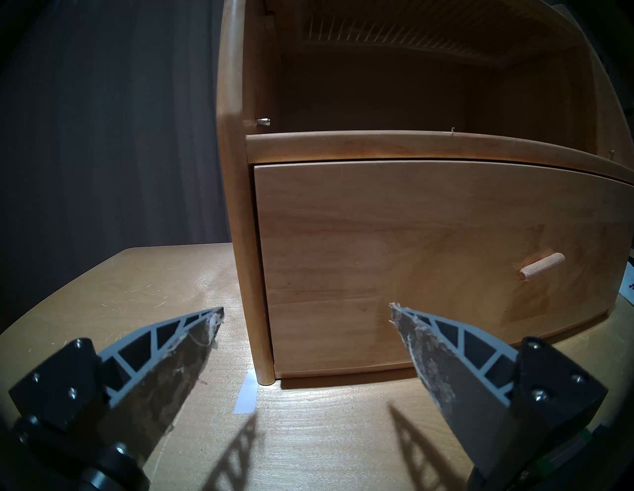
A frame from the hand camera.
Need to know the nearer one: the peg handle at (x=542, y=266) or pixel (x=309, y=62).
peg handle at (x=542, y=266)
Which object, pixel (x=347, y=235) or pixel (x=293, y=130), has more distance to the camera?
pixel (x=293, y=130)
Can you tell how far pixel (x=429, y=256) is from the camera? I need it in cm.
13.9
Need depth of pixel (x=314, y=302) from the camera. I need it in cm.
14.6
Checking: how far is pixel (x=429, y=256) from the peg handle at (x=542, y=266)? I need it in cm.
8.8
